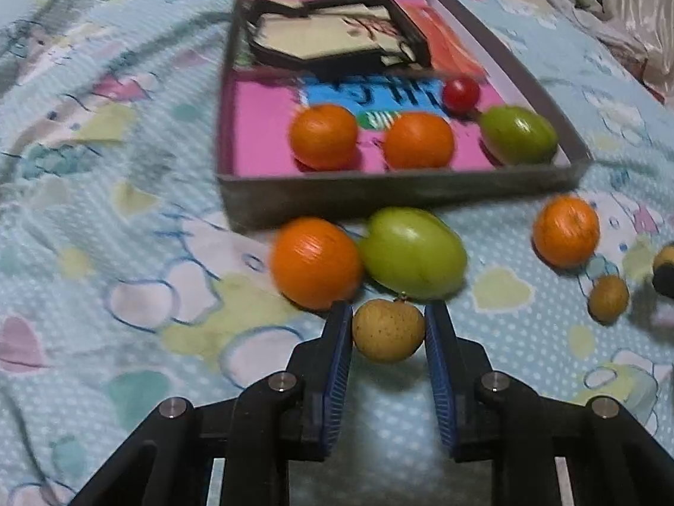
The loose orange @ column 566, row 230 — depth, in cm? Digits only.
18.0

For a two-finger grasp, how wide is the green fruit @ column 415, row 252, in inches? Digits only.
2.0

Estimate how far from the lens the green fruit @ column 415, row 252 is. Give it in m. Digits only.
0.156

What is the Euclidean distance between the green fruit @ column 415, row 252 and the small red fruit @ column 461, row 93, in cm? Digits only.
13.9

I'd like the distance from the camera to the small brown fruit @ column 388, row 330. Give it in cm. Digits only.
11.1

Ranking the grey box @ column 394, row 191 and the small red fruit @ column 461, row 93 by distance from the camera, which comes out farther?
small red fruit

